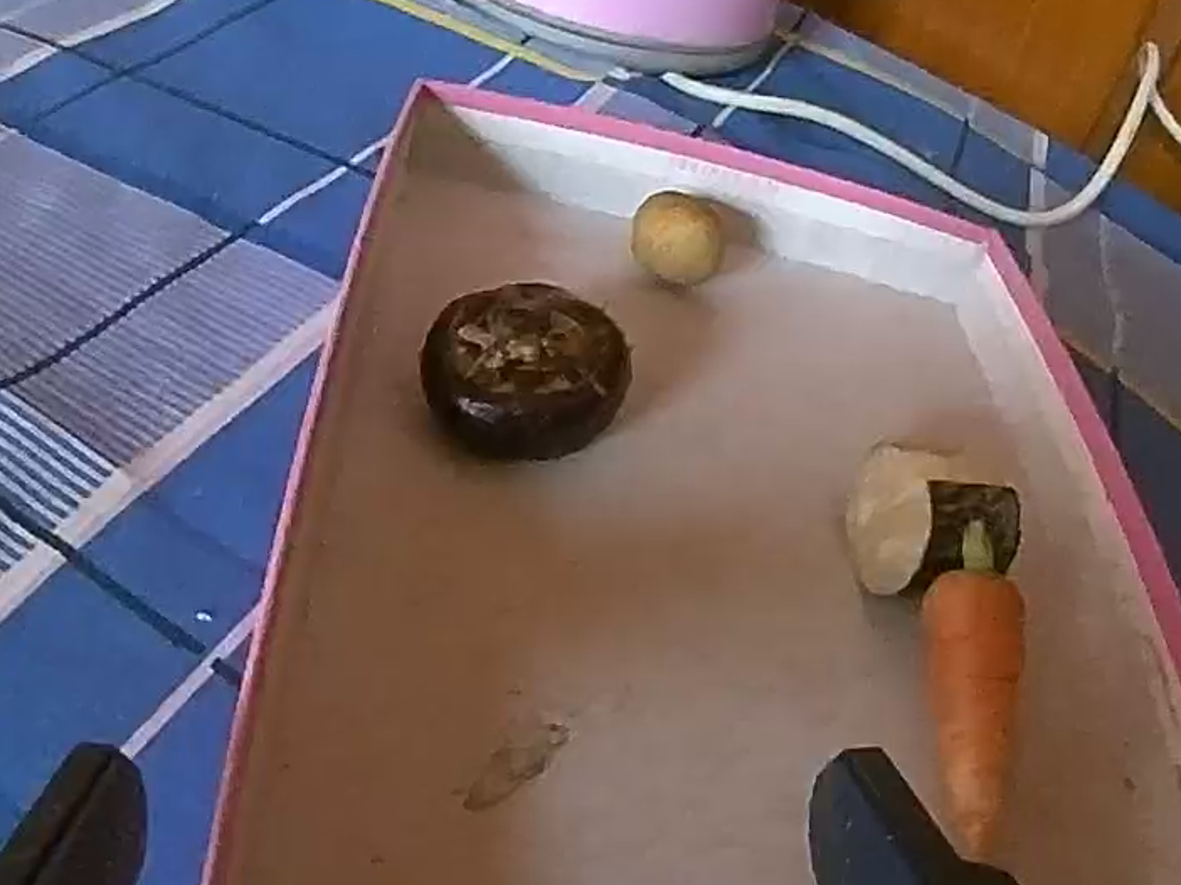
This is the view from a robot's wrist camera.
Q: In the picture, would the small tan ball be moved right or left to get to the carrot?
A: right
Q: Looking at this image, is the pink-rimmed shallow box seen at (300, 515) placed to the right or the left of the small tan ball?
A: left
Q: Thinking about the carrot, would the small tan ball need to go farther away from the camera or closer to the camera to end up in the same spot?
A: closer
